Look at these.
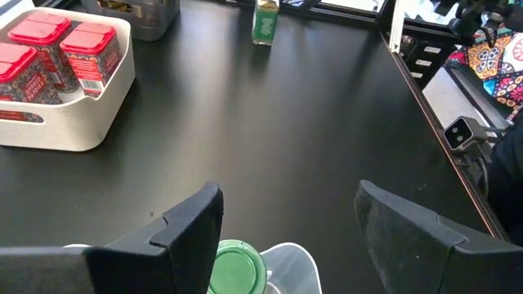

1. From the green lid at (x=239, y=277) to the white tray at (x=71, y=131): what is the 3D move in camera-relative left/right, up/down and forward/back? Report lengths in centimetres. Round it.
20 centimetres left, then 10 centimetres up, then 13 centimetres forward
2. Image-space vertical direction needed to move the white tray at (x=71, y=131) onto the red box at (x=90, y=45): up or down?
Up
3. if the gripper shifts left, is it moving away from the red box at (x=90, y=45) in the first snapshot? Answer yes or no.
No
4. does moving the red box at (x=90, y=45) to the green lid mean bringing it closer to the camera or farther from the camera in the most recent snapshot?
Closer
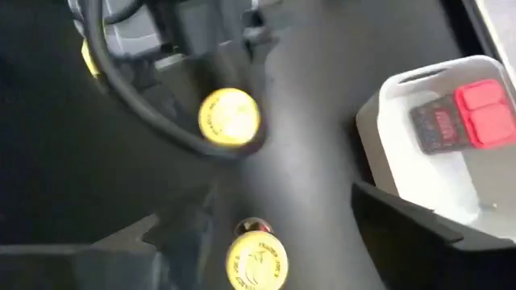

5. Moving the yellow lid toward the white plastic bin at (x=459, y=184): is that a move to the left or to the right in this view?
Right
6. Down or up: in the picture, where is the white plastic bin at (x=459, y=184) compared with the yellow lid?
Up
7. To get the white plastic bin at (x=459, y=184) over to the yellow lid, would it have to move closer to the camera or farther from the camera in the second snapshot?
Closer
